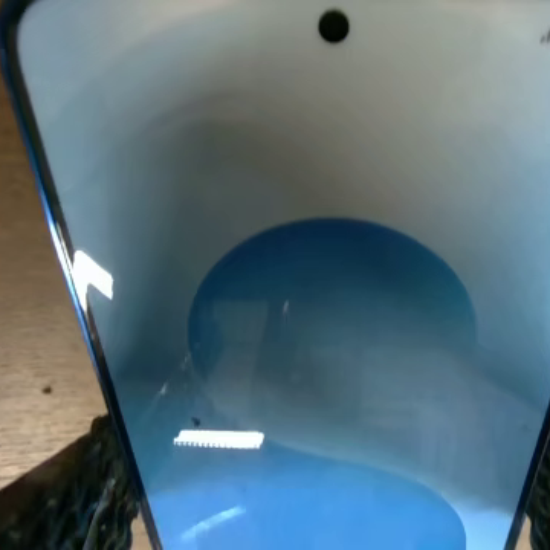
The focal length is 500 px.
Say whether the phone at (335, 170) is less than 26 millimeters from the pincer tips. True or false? False.
